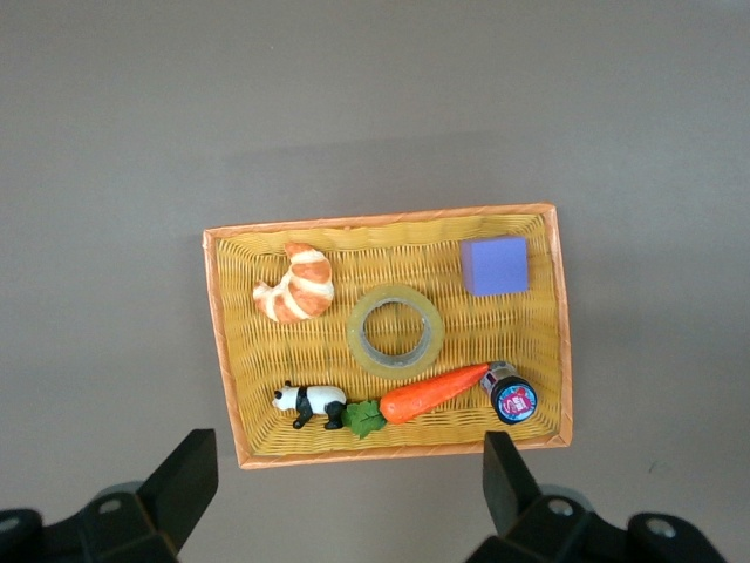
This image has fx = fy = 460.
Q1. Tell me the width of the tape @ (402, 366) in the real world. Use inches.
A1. 4.4 inches, roughly.

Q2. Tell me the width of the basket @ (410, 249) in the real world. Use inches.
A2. 10.9 inches, roughly.

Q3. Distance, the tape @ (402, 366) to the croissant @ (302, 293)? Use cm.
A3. 14.3 centimeters or so.

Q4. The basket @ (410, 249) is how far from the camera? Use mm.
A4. The basket @ (410, 249) sits about 566 millimeters away.

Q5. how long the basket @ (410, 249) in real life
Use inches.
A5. Somewhere around 15.6 inches.

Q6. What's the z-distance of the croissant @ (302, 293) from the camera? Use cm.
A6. About 51.9 centimeters from the camera.

